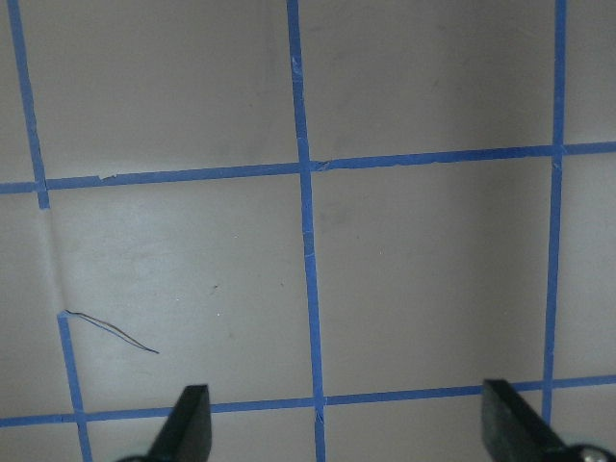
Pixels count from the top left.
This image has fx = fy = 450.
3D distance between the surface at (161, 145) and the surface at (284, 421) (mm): 305
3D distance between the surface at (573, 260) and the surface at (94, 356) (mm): 489
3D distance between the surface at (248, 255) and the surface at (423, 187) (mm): 180
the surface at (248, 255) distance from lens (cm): 43.6
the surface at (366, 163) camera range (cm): 42.2
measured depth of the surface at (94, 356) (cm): 45.2
